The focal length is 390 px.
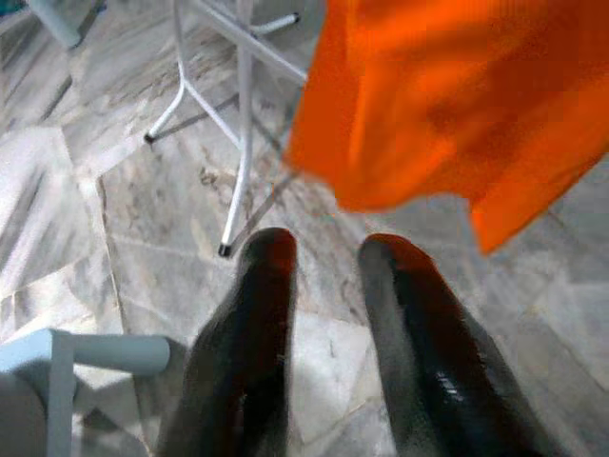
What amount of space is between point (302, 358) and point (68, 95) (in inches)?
46.91

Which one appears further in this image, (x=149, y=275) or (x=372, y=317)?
(x=149, y=275)

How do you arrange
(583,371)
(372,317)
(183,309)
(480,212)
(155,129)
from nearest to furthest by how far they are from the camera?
1. (372,317)
2. (480,212)
3. (583,371)
4. (183,309)
5. (155,129)

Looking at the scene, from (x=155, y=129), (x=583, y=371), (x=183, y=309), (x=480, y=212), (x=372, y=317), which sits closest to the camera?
(x=372, y=317)

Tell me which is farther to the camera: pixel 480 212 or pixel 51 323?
pixel 51 323

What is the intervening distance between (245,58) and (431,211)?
0.457 metres

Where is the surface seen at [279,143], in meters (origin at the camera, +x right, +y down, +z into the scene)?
(-0.070, -0.213, 0.963)

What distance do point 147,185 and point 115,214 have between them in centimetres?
11.3

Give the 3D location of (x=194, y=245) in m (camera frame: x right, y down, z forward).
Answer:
(-0.263, 0.038, 0.901)

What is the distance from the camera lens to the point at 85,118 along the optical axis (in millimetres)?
1215

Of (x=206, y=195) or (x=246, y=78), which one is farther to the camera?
(x=206, y=195)

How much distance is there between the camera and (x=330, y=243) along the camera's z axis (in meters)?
0.817

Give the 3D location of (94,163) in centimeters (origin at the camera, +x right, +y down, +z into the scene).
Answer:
(-61.5, -19.0, 111.2)

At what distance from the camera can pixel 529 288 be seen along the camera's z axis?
2.234 feet

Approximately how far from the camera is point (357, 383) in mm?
695

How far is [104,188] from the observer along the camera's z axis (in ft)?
3.468

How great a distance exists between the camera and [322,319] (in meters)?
0.758

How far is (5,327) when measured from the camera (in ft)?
3.090

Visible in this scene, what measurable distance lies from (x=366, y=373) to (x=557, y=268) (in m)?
0.387

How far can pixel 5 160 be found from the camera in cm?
122.5

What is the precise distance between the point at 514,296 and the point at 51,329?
773mm

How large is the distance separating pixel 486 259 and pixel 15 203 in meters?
1.264

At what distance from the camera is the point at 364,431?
0.660 m
